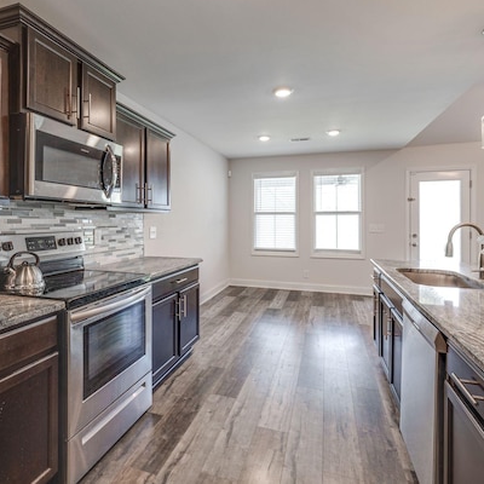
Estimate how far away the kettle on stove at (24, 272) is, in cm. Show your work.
Edges: (24, 250), (25, 294)
Real size ~ 22.7 cm
Size in pixels = sqrt((25 - 24)**2 + (294 - 250)**2) = 44 px
Focal length ~ 340 px
Depth = focal length * real size / size in pixels = 340 * 22.7 / 44 = 175.4 cm
